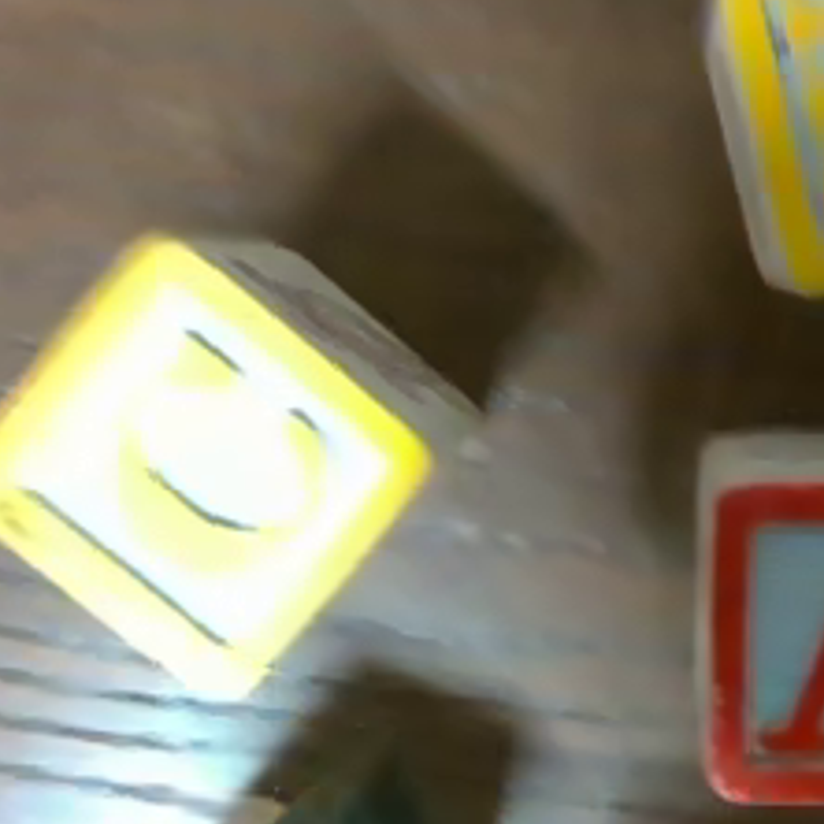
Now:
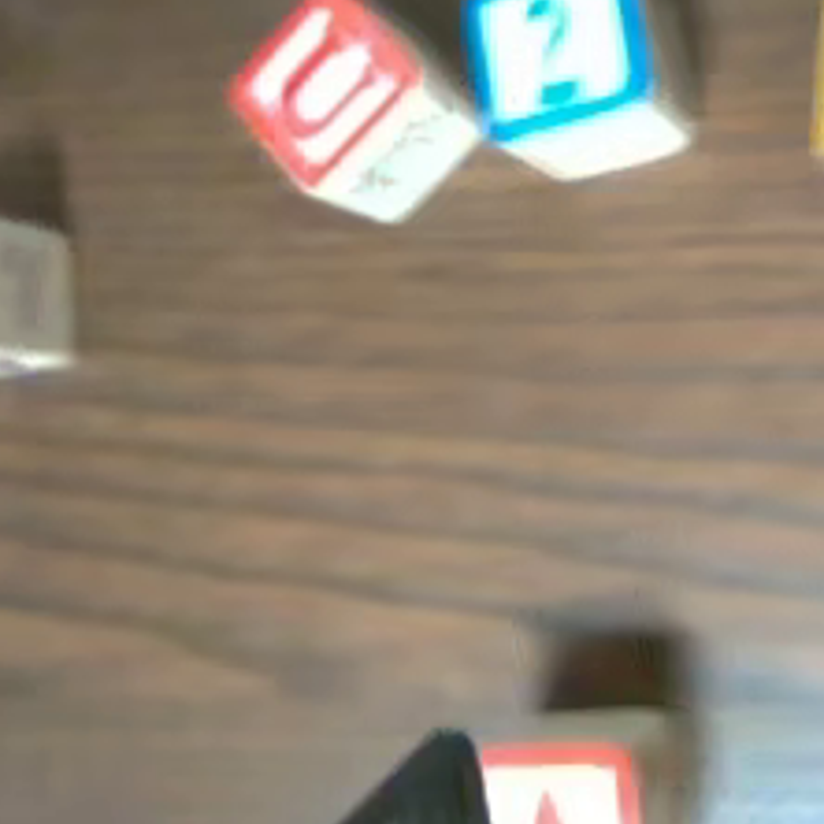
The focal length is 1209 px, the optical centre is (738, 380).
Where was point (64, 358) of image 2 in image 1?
out of view
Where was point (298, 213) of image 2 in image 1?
out of view
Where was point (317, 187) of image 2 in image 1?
out of view
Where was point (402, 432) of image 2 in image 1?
out of view
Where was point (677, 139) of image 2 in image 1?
out of view
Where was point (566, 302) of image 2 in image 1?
out of view
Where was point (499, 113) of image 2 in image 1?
out of view
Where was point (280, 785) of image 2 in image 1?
out of view
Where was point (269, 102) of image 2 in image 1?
out of view
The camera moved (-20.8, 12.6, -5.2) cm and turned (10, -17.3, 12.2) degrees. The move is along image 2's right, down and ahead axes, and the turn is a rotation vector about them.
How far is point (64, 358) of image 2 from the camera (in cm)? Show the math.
Match in image 1: out of view, so can't triangulate
Depth ≈ 26.7 cm
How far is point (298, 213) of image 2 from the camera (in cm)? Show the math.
Match in image 1: out of view, so can't triangulate
Depth ≈ 25.9 cm
